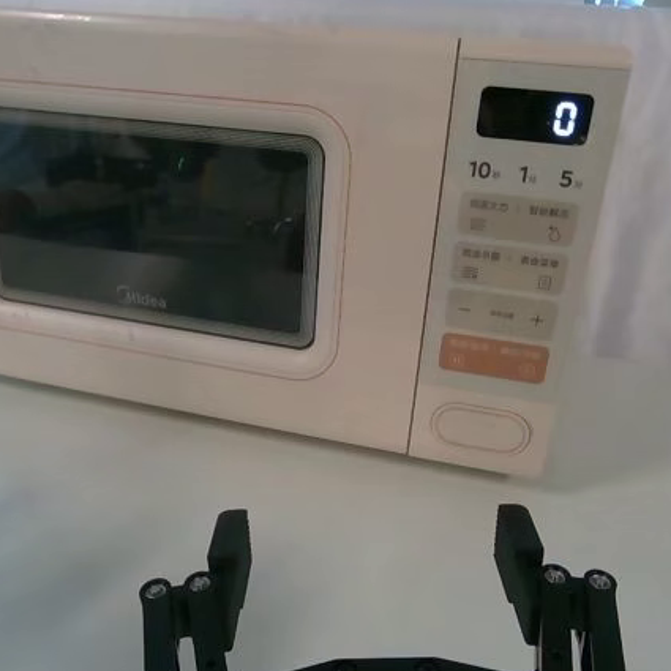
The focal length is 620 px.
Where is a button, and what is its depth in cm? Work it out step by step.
Location: (490, 430)
Endpoints: (431, 420), (530, 436)
Apparent size = √((530 - 431)² + (436 - 420)²) = 100 px
Actual size ≈ 5.7 cm
Depth = focal length · actual size / apparent size = 620 · 5.7 / 100 = 35.3 cm
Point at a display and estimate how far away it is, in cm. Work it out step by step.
Location: (510, 114)
Endpoints: (479, 111), (590, 120)
Apparent size = √((590 - 479)² + (120 - 111)²) = 111 px
Actual size ≈ 5.2 cm
Depth = focal length · actual size / apparent size = 620 · 5.2 / 111 = 29.0 cm
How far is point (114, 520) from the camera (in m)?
0.332
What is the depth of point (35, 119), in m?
0.363
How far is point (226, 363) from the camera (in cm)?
39.2
